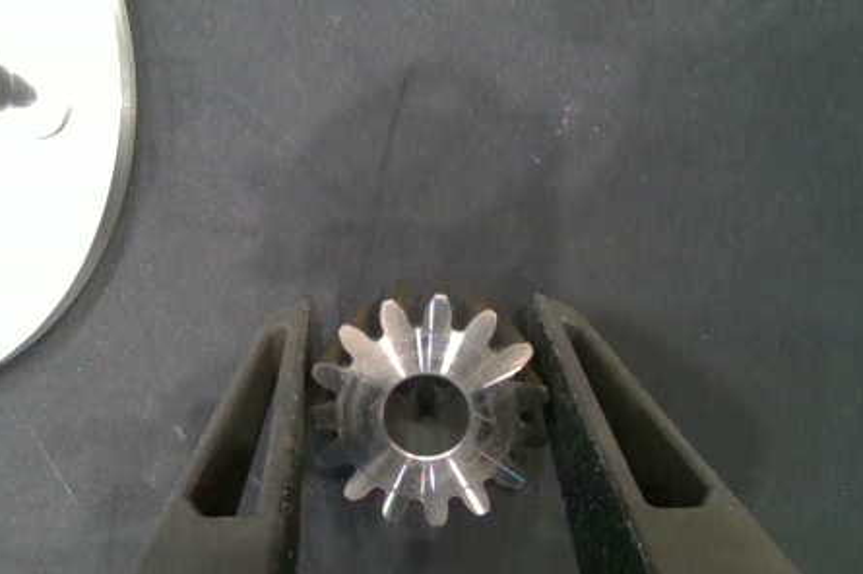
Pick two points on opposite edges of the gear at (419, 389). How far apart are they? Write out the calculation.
Real span ≈ 3.5 cm
Endpoints: (412, 499), (426, 304)
Span in the image = √((426 − 412)² + (499 − 304)²) = 196 px
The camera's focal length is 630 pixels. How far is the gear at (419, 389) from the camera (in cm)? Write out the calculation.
Distance from the camera = focal length × real span ÷ span in the image = 630 × 3.5 ÷ 196 = 11.2 cm
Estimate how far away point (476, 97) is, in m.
0.12
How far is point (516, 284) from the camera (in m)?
0.13
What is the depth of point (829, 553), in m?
0.14
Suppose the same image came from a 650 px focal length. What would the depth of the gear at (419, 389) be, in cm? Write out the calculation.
Distance from the camera = focal length × real span ÷ span in the image = 650 × 3.5 ÷ 196 = 11.6 cm
